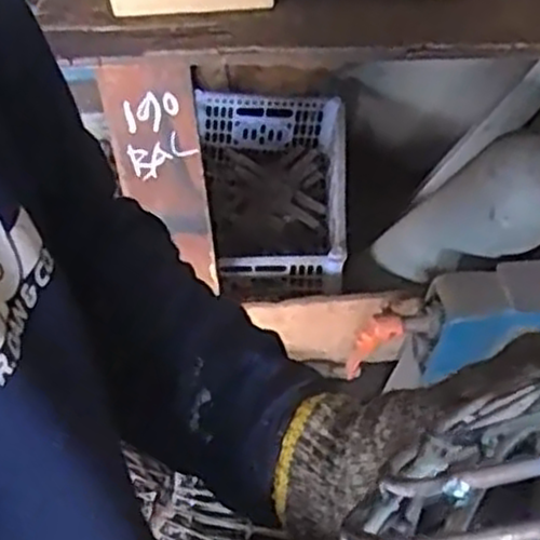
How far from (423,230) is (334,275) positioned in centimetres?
18.7

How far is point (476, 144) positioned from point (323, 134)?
1.143 ft

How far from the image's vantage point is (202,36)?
983mm

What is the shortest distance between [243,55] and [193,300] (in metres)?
0.607

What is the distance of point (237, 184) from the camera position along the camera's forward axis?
1.659 metres

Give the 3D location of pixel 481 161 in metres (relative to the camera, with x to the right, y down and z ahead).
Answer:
(0.277, -0.143, 1.101)

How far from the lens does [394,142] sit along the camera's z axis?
1843 mm

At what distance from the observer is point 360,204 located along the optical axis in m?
2.036

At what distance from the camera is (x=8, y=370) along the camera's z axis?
0.232m

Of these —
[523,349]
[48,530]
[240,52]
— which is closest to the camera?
[48,530]

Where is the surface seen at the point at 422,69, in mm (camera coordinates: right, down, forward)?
(299, -394, 1634)

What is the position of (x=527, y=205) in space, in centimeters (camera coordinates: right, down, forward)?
(33.4, -8.3, 108.9)

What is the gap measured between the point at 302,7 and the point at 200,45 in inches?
6.58

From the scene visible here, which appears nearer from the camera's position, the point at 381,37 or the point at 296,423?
the point at 296,423

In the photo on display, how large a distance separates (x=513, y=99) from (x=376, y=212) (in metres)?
0.687

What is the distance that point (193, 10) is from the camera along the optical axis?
1015 millimetres

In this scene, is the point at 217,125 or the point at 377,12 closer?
the point at 377,12

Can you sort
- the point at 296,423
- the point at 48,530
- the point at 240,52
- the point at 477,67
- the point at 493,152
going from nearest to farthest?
the point at 48,530 < the point at 296,423 < the point at 240,52 < the point at 493,152 < the point at 477,67

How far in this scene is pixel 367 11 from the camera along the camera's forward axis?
103.0 centimetres

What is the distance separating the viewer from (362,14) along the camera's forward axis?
1.028 metres

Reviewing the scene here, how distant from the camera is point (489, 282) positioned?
117.5 centimetres

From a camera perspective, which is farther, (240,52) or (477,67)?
(477,67)

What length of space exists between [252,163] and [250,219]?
14.8cm
